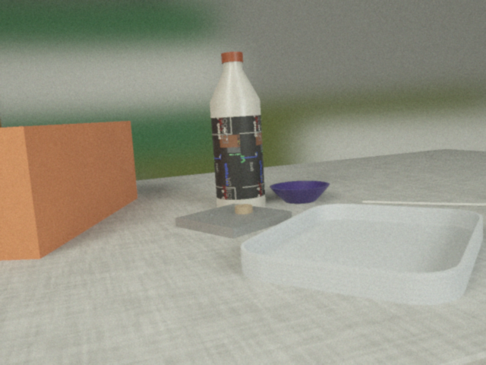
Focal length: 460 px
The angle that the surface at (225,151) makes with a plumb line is 0°.
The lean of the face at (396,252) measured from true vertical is 90°.
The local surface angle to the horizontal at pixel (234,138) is 90°.
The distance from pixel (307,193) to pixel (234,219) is 146mm.
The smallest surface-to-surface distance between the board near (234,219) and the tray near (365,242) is 37mm.
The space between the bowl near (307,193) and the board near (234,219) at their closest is 58mm.
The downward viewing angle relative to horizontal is 8°.
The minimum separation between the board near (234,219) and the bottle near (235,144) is 4mm.
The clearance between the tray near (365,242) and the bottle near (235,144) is 127mm.
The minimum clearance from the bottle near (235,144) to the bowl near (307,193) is 8mm.
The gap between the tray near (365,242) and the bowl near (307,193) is 95mm.
